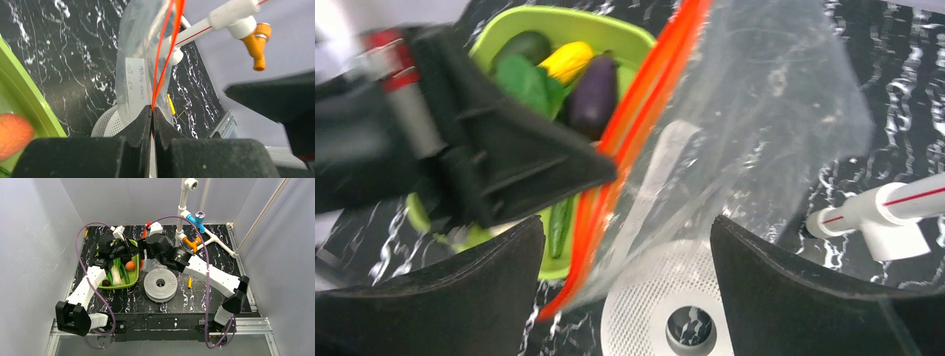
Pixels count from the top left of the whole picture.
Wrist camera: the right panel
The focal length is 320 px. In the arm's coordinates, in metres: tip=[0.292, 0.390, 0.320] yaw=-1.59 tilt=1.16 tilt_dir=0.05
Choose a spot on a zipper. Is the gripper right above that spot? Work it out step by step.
Zipper: pixel (634, 126)
Spot straight below the gripper: (657, 252)
Gap right in the picture ≈ 0.007 m (as if seen from straight overhead; perspective puts the point's pixel left of the landing spot)
Gap up in the picture ≈ 0.062 m
Picture right, in the arm's axes = (cos(yaw), sin(yaw)) = (cos(-1.59), sin(-1.59)) = (-0.019, -1.000)
Picture up, in the arm's axes = (-sin(yaw), cos(yaw)) = (1.000, -0.019)
Move = gap right × picture right + gap up × picture up = 0.007 × (-0.019, -1.000) + 0.062 × (1.000, -0.019) = (0.062, -0.008) m
Goal = tip + move = (0.292, 0.390) + (0.062, -0.008) = (0.354, 0.382) m
Length of the move = √(0.062² + (-0.008)²) = 0.063 m
Lined up (within 0.02 m)? 0.063 ≥ 0.02, so no
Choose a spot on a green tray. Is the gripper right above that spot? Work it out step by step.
Green tray: pixel (612, 33)
Spot straight below the gripper: (657, 252)
Gap right in the picture ≈ -0.051 m
Gap up in the picture ≈ 0.303 m
Picture right, in the arm's axes = (cos(yaw), sin(yaw)) = (cos(-1.59), sin(-1.59)) = (-0.019, -1.000)
Picture up, in the arm's axes = (-sin(yaw), cos(yaw)) = (1.000, -0.019)
Move = gap right × picture right + gap up × picture up = -0.051 × (-0.019, -1.000) + 0.303 × (1.000, -0.019) = (0.304, 0.045) m
Goal = tip + move = (0.292, 0.390) + (0.304, 0.045) = (0.596, 0.435) m
Length of the move = √(0.304² + 0.045²) = 0.307 m
Lined up (within 0.02 m)? 0.307 ≥ 0.02, so no
